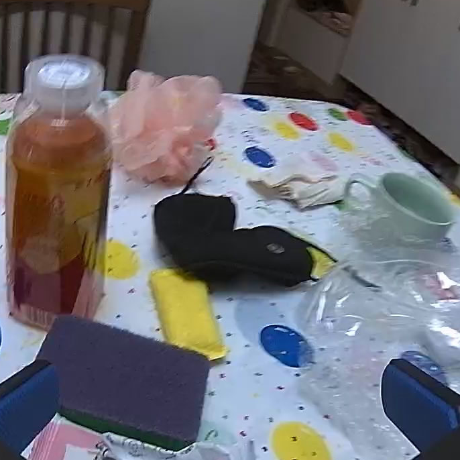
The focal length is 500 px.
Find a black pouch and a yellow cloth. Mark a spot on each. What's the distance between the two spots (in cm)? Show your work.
Black pouch: at (231, 245), depth ≈ 39.8 cm
Yellow cloth: at (190, 309), depth ≈ 36.2 cm
Offset across the image ≈ 5.6 cm
Depth offset = 39.8 − 36.2 = 3.6 cm
Straight-line distance = √(offset across the image² + depth offset²) = √(5.6² + 3.6²) = 6.7 cm
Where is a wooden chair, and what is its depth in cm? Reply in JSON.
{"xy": [59, 25], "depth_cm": 112.9}
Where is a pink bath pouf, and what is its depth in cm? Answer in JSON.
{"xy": [170, 126], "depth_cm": 47.3}
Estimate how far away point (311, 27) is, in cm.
282.8
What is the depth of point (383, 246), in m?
0.46
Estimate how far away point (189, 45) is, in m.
1.36
